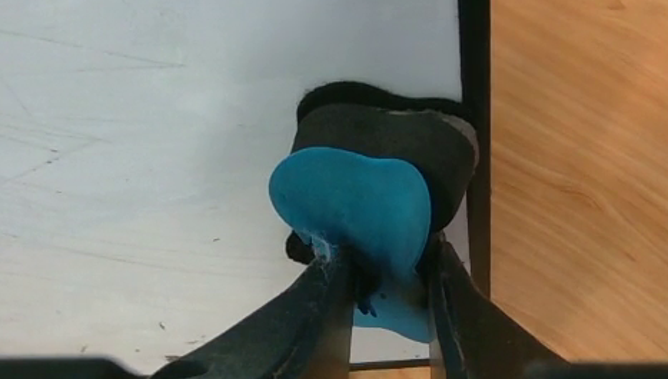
<question>Which has more distance from the camera: the spot at 176,248 or the spot at 640,162?</question>
<answer>spot at 640,162</answer>
<question>Is the spot at 50,128 located more distant from the camera compared to the spot at 615,172?</question>
<answer>no</answer>
<question>What is the depth value of the spot at 269,329, in centimeters? Number only.</question>
<answer>9.2</answer>
<question>Not the pixel distance, the real one: how far is the spot at 50,128 from the spot at 615,172, in centimeters? Number only.</question>
<answer>20.5</answer>
<question>Check whether the distance from the camera to the spot at 532,13 exceeds 33 cm.</question>
<answer>no</answer>
<question>So how far away from us is the spot at 660,129 in this picture, in centimeters? Number only.</question>
<answer>24.1</answer>
